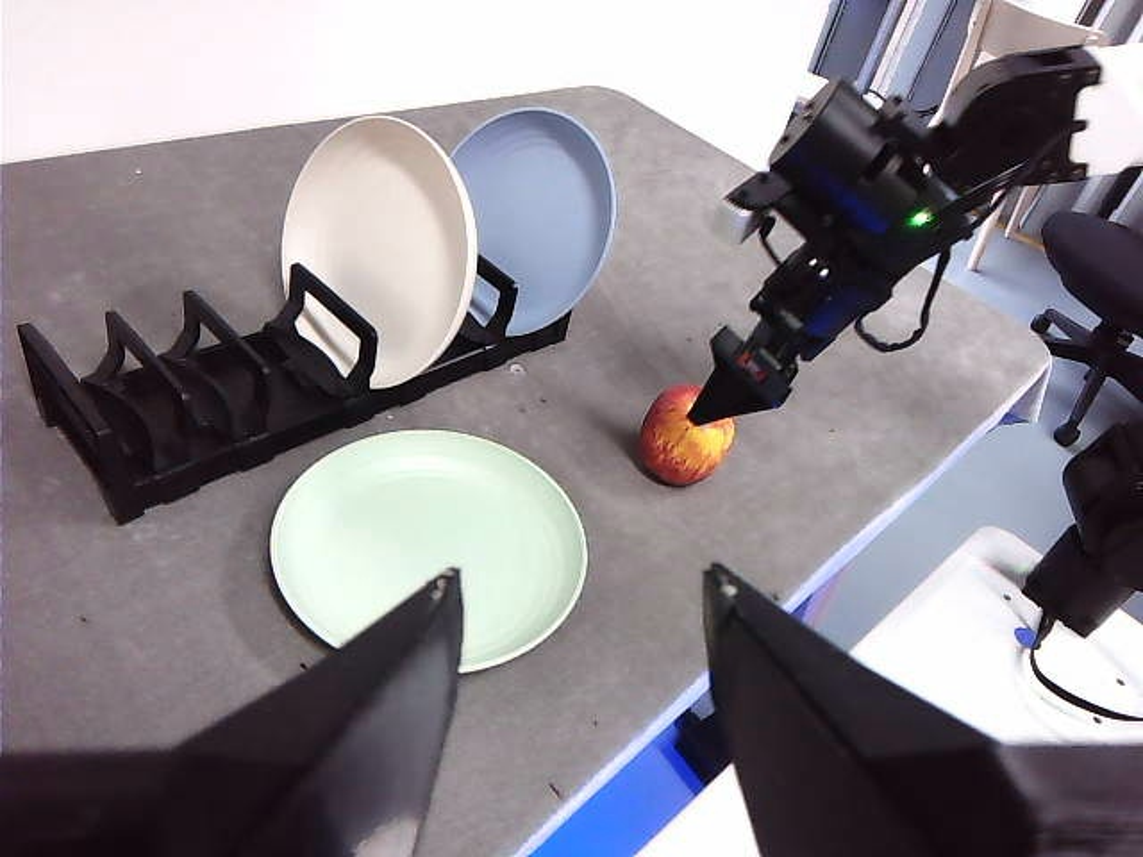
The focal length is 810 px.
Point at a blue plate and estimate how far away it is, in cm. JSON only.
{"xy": [533, 168], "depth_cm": 72.0}
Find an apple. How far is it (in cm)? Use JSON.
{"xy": [681, 450], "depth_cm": 62.1}
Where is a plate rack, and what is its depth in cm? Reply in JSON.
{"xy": [165, 427], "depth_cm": 54.9}
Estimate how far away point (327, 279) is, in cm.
65.9
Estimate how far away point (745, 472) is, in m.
0.682
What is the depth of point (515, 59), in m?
1.152
